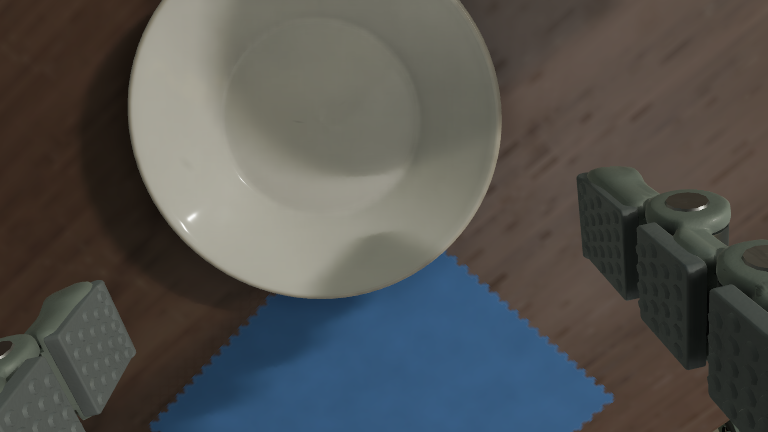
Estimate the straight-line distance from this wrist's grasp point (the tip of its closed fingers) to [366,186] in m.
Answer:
0.054

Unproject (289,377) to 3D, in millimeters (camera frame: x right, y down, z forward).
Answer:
(-36, 61, 227)

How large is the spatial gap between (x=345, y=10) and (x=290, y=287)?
8.7cm

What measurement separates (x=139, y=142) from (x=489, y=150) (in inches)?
4.07

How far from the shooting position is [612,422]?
0.239 metres

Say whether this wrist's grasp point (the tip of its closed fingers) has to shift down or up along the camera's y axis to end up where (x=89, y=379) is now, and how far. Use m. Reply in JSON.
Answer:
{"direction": "down", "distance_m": 0.024}

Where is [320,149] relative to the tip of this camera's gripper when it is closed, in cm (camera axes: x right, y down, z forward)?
(-1.2, -3.4, 4.5)

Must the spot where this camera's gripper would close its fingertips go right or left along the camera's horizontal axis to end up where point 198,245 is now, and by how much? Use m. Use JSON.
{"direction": "left", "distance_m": 0.048}

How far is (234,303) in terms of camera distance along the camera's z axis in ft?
0.713

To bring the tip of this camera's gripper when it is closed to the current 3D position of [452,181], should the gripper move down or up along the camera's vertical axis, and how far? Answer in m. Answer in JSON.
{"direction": "up", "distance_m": 0.023}

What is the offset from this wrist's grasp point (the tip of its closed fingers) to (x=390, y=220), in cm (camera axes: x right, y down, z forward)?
(1.1, -1.1, 4.7)

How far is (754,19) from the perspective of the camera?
19.6 centimetres

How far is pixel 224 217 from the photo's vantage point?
0.190m

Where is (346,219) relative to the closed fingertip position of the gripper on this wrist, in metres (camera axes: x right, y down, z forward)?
(-0.003, -0.011, 0.051)

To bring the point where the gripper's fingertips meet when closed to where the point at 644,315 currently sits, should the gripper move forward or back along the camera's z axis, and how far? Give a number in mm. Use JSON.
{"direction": "back", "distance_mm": 28}

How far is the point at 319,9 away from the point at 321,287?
0.281 ft

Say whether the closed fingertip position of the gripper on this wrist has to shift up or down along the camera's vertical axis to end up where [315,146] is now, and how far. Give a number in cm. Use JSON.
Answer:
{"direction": "up", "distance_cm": 3.5}

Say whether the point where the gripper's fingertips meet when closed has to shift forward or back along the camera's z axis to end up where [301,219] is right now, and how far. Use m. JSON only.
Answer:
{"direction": "forward", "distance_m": 0.050}

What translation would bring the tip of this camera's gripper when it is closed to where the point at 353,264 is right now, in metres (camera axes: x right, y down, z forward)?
(-0.001, 0.003, 0.045)

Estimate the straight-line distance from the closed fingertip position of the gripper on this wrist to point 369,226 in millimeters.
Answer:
50
